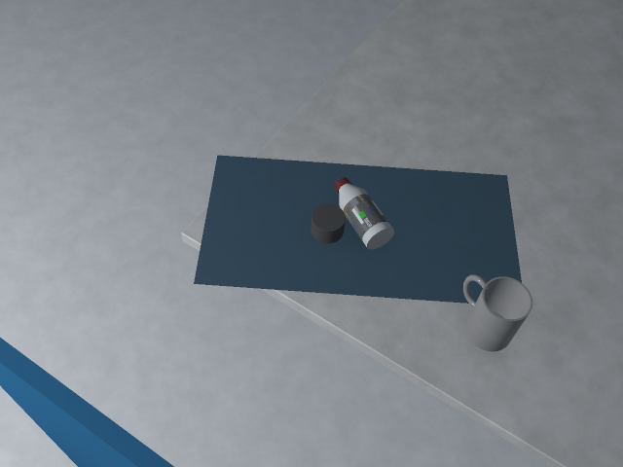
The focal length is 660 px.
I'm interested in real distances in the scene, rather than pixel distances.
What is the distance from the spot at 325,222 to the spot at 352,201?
0.06m

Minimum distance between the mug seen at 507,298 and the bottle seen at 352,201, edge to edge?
0.15m

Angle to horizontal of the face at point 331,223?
0°

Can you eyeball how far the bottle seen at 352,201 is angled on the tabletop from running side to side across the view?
62°

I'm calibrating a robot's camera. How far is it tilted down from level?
56°

